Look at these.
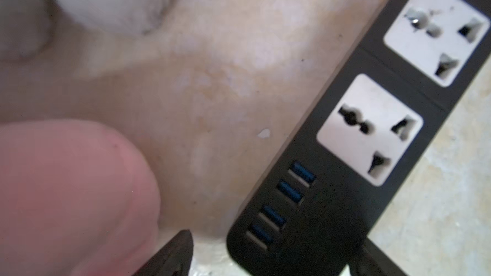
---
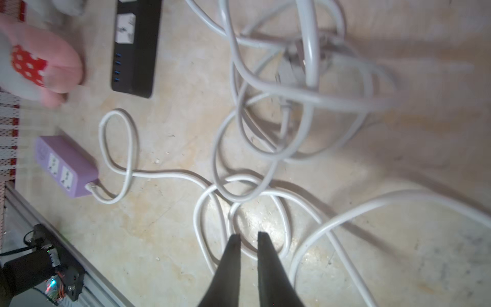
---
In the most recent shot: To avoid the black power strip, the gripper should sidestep right.
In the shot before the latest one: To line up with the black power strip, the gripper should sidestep right.
